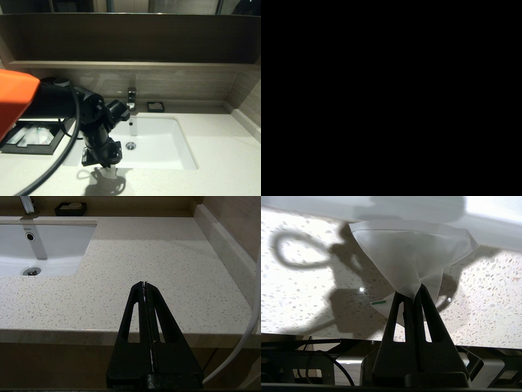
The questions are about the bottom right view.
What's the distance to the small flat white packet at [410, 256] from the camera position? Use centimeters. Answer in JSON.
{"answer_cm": 11.5}
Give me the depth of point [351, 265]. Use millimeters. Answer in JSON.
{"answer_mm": 155}
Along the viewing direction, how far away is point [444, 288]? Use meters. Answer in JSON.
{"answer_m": 0.174}
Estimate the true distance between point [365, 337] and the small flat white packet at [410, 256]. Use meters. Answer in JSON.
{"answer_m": 0.127}
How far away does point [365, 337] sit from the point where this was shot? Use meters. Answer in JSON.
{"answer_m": 0.207}
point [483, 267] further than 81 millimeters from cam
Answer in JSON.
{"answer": true}
